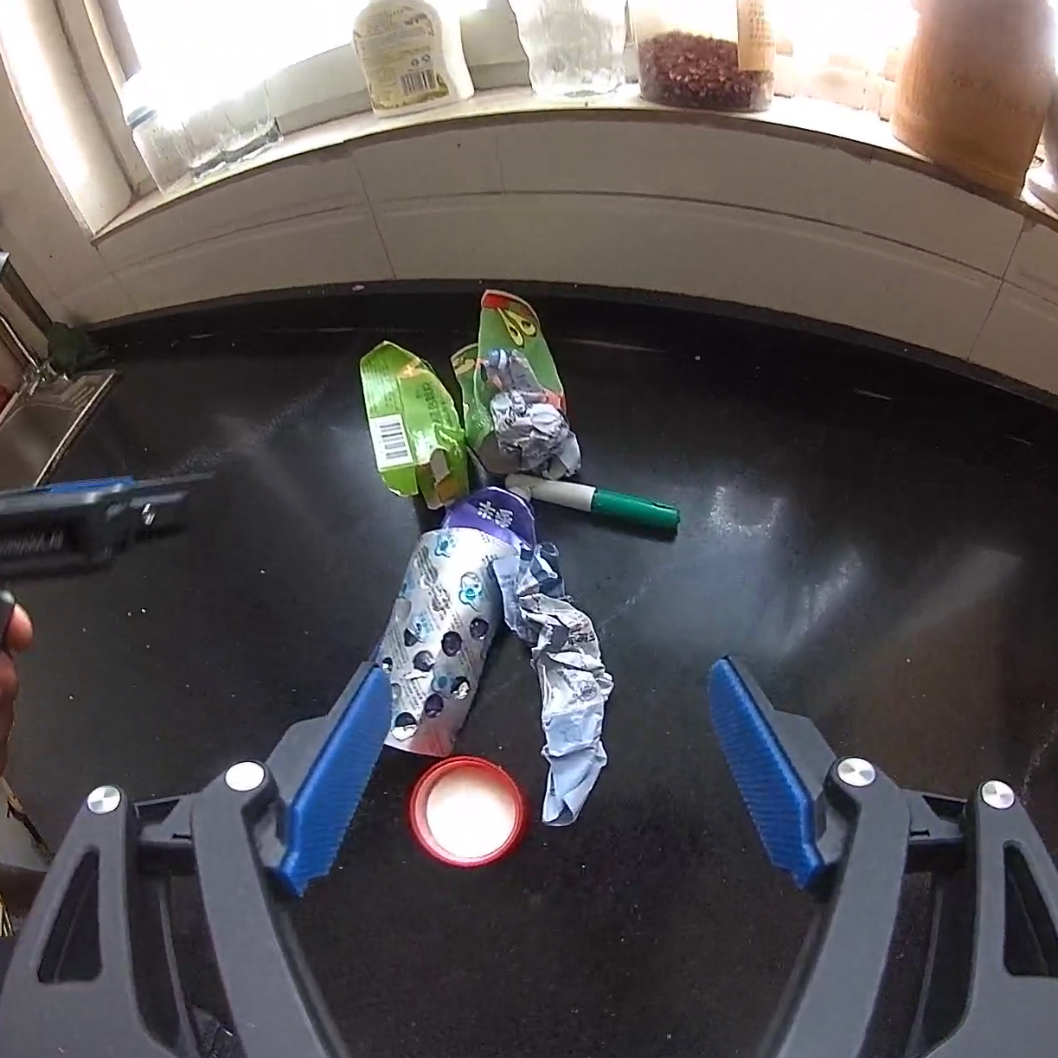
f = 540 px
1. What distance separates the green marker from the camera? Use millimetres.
About 287 millimeters
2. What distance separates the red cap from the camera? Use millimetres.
About 219 millimeters
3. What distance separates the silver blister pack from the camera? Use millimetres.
About 232 millimeters
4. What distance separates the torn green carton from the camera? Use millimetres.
About 285 millimeters
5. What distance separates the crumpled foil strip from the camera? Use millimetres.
About 232 millimeters
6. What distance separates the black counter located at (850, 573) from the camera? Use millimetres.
About 261 millimeters
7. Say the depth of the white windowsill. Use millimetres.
About 236 millimeters
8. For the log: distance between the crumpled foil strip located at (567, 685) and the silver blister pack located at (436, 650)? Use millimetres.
About 60 millimeters
